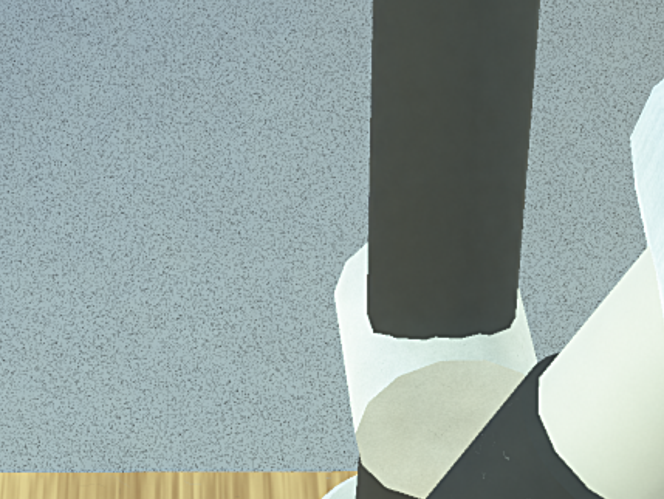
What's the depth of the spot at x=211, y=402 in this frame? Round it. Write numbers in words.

One hundred ninety-six centimetres

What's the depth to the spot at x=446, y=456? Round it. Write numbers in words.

Seventy-six centimetres

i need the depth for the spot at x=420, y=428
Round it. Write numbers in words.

Seventy-five centimetres

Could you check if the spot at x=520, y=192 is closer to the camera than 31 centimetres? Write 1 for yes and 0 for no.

0

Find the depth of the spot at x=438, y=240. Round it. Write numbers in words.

Seventy-one centimetres

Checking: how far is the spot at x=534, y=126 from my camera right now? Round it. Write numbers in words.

Two hundred thirty-one centimetres

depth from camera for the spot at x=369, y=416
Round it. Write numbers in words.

Seventy-four centimetres

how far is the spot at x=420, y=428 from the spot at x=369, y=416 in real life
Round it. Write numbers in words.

Two centimetres

